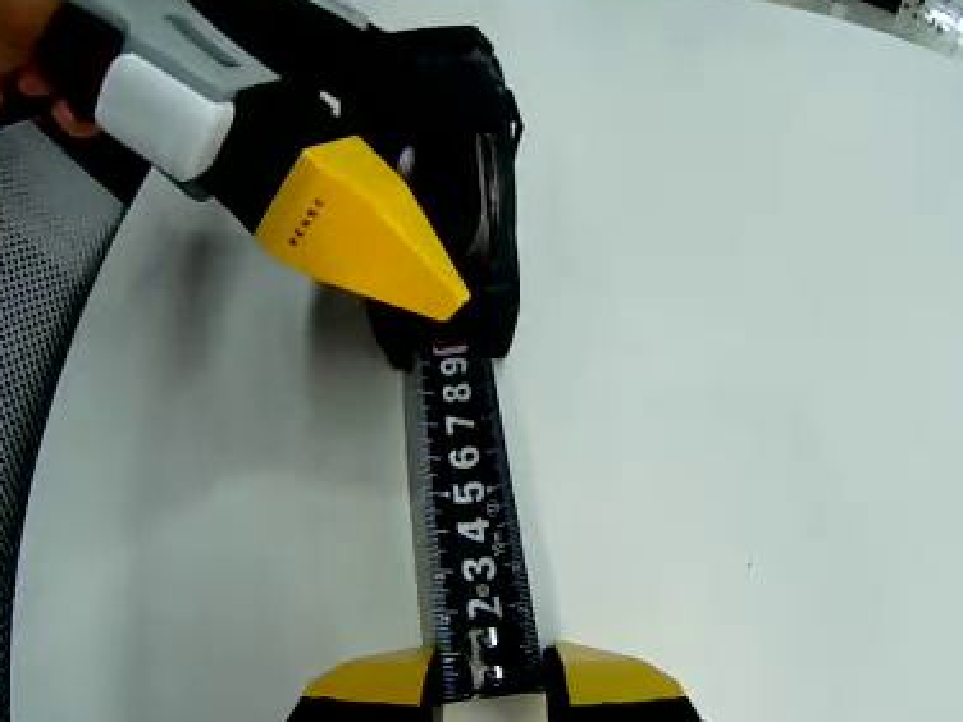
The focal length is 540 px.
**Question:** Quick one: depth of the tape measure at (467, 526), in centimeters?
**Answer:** 12.2 centimeters.

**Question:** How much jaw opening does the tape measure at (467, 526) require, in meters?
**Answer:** 0.024 meters.

